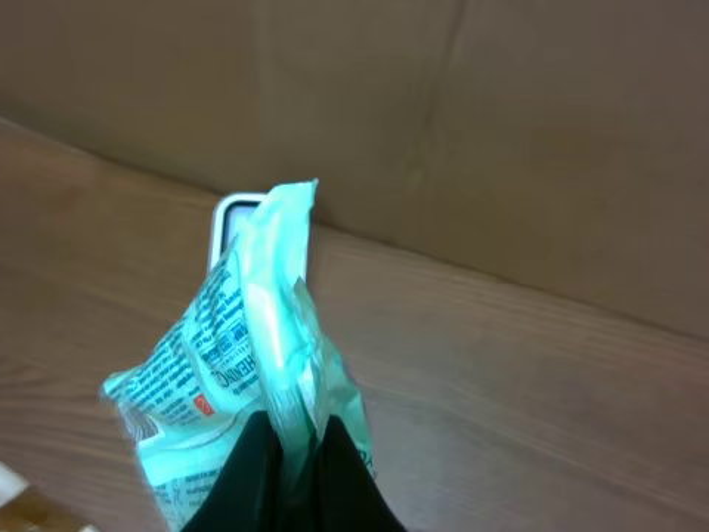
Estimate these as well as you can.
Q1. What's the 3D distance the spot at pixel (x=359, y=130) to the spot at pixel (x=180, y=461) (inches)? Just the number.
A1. 13.0

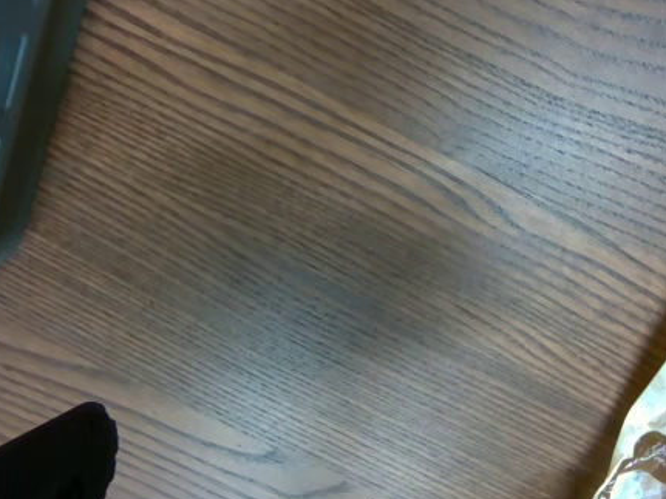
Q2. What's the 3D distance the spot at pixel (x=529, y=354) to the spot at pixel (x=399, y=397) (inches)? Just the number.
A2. 2.4

